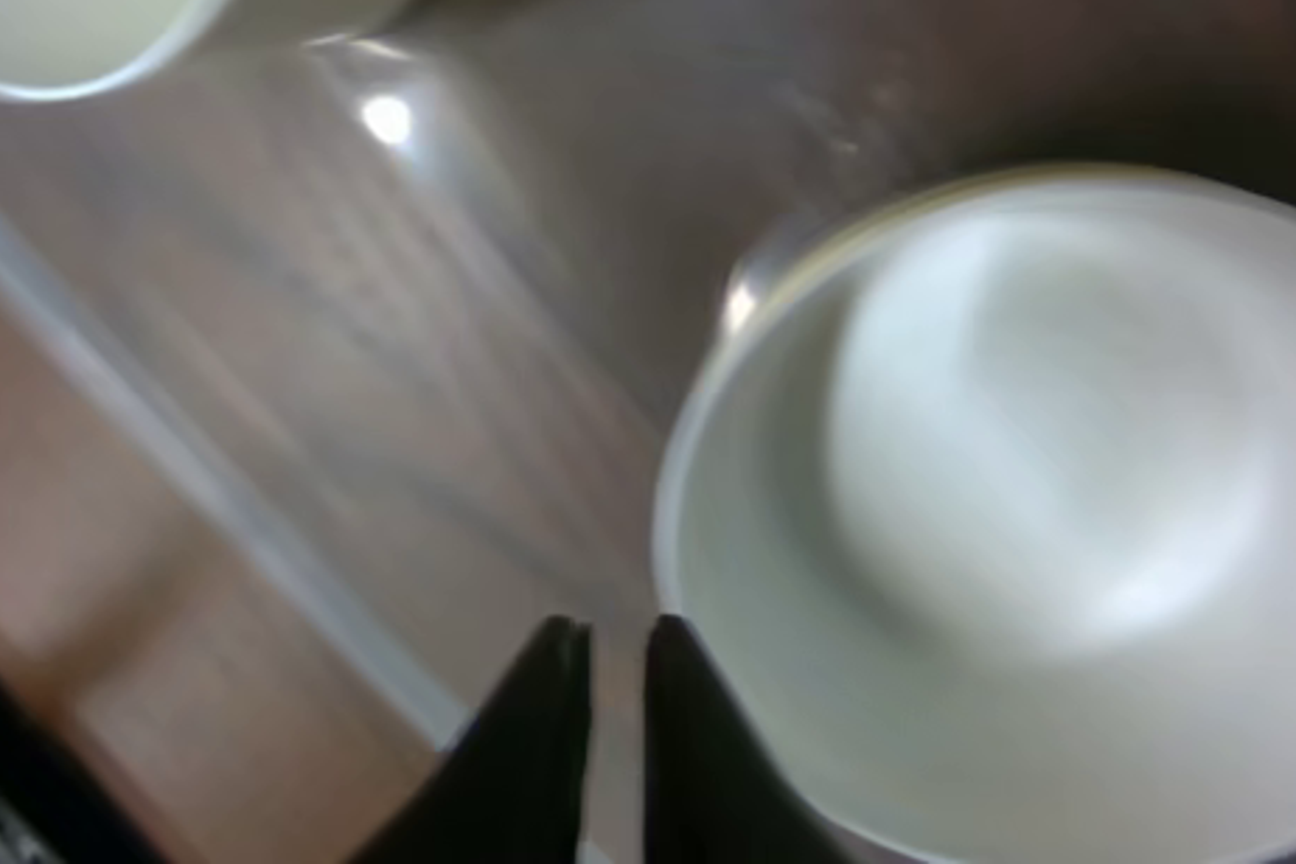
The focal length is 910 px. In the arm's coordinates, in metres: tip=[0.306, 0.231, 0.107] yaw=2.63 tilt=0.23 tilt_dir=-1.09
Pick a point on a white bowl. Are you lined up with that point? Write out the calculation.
White bowl: at (1165, 705)
Going straight down, the gripper lands at: (708, 356)
Gap right in the picture ≈ 0.096 m
Gap up in the picture ≈ -0.059 m
Picture right, in the arm's axes = (cos(yaw), sin(yaw)) = (cos(2.63), sin(2.63)) = (-0.872, 0.490)
Picture up, in the arm's axes = (-sin(yaw), cos(yaw)) = (-0.490, -0.872)
Move = gap right × picture right + gap up × picture up = 0.096 × (-0.872, 0.490) + (-0.059) × (-0.490, -0.872) = (-0.055, 0.098) m
New position = tip + move = (0.306, 0.231) + (-0.055, 0.098) = (0.251, 0.329) m
Distance to move = √((-0.055)² + 0.098²) = 0.112 m
Lined up (within 0.02 m)? 0.112 ≥ 0.02, so no
